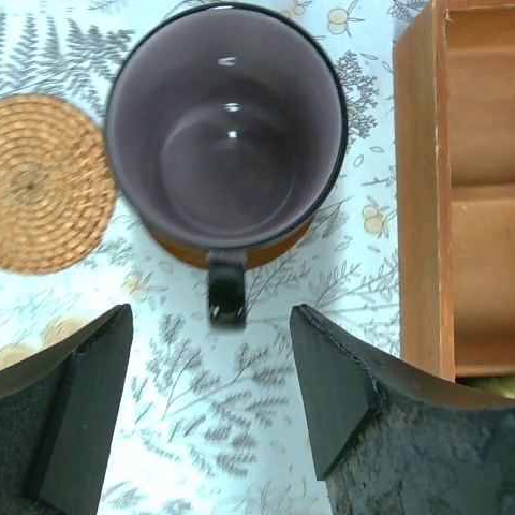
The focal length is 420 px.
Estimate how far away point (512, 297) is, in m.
0.234
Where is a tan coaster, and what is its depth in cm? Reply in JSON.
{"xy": [31, 195], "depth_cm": 24.7}
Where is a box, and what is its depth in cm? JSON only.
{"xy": [472, 61], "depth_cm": 23.1}
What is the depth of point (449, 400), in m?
0.065
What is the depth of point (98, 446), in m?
0.109
